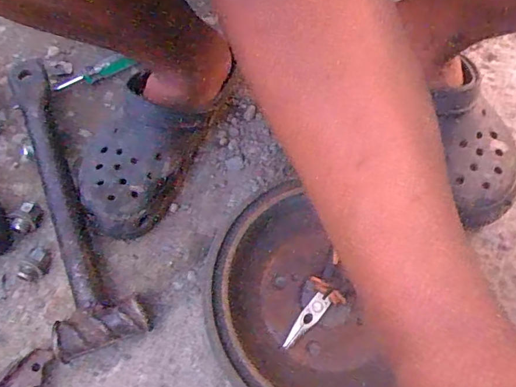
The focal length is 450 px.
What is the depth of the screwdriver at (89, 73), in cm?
58.0
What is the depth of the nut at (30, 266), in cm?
49.0
